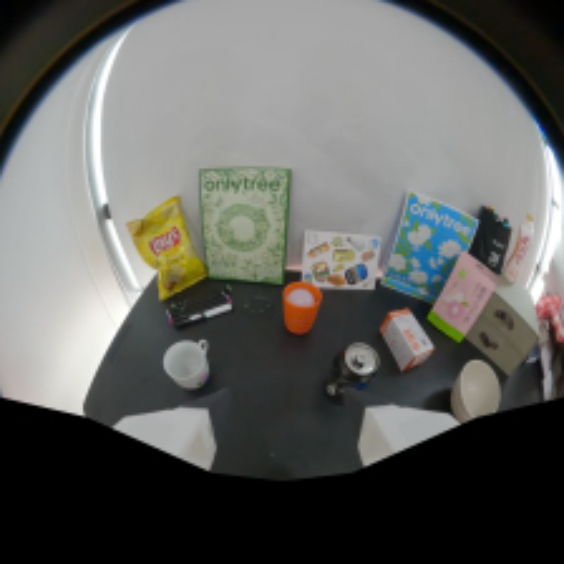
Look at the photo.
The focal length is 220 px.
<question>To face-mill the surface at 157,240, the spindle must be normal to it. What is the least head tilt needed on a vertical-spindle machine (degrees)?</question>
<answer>64 degrees</answer>
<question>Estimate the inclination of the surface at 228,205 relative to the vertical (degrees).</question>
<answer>7 degrees</answer>
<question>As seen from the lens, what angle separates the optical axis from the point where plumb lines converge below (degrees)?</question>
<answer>51 degrees</answer>
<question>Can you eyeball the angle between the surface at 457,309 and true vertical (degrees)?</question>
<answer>14 degrees</answer>
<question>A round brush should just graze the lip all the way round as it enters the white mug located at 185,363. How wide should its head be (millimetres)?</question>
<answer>65 mm</answer>
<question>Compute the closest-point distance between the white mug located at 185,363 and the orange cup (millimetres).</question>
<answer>159 mm</answer>
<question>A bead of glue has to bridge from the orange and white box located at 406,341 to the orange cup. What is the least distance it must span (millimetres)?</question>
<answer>145 mm</answer>
